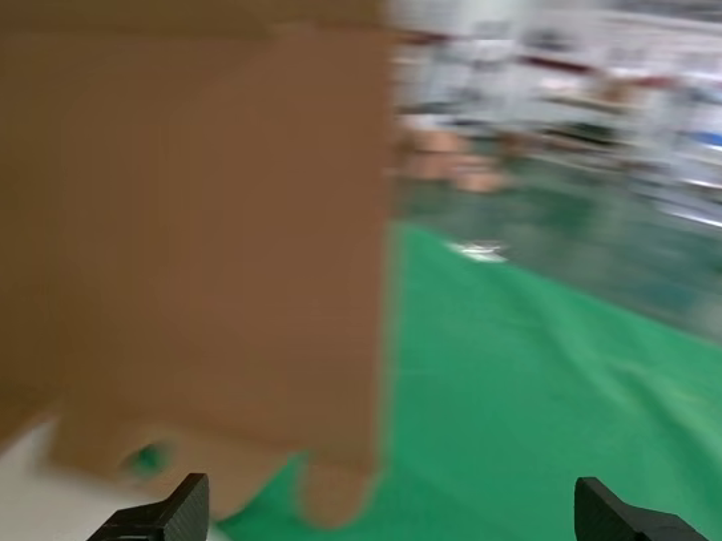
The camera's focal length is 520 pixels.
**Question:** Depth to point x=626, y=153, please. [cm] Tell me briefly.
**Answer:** The z-distance from the camera to point x=626, y=153 is 450.8 cm.

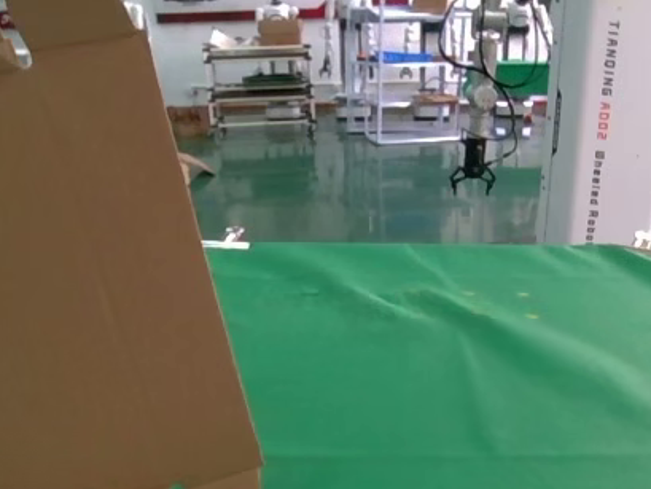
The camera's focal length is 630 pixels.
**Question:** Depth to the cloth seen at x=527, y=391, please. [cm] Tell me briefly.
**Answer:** The z-distance from the camera to the cloth seen at x=527, y=391 is 49.4 cm.

